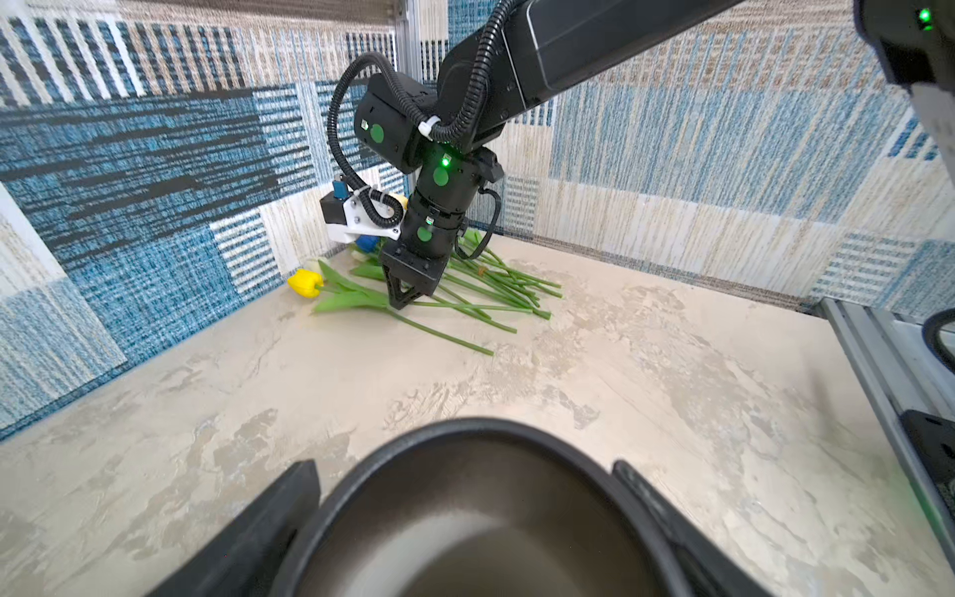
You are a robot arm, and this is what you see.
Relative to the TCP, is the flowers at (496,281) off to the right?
yes

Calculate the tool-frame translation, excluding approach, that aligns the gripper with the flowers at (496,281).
right by 6 cm / down by 13 cm

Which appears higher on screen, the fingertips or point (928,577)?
the fingertips

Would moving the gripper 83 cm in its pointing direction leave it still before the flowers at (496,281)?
no

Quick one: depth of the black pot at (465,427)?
~8 cm

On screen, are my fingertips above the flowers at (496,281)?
no

